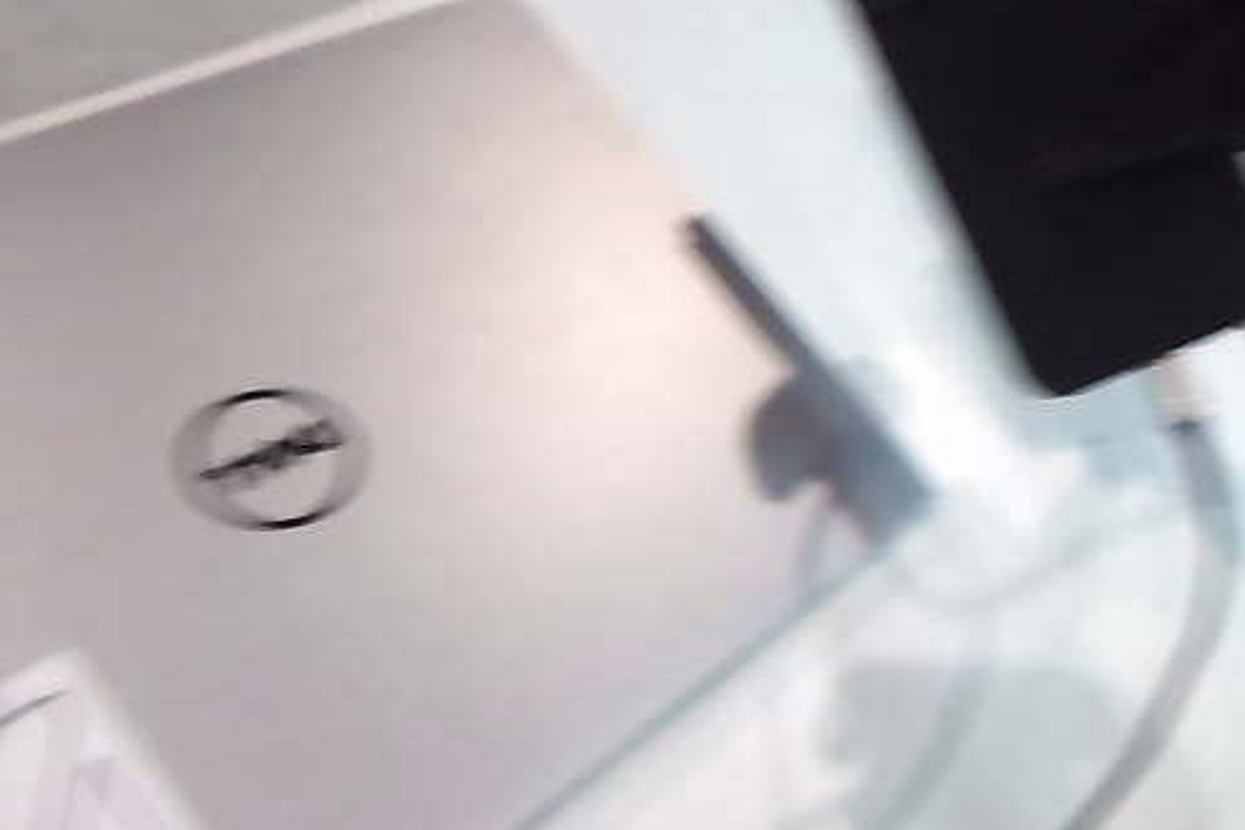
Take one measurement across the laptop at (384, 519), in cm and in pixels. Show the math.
Actual span ≈ 22.6 cm
Opposite edges: (71, 125), (586, 773)
Span in the image = √((586 - 71)² + (773 - 125)²) = 828 px
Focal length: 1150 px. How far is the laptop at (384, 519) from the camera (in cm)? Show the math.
Depth = focal length · actual span / span in the image = 1150 · 22.6 / 828 = 31.4 cm
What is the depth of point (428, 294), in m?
0.335
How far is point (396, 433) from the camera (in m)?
0.314
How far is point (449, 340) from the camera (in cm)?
33.1
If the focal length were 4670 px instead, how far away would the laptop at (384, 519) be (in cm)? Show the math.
Depth = focal length · actual span / span in the image = 4670 · 22.6 / 828 = 127.5 cm
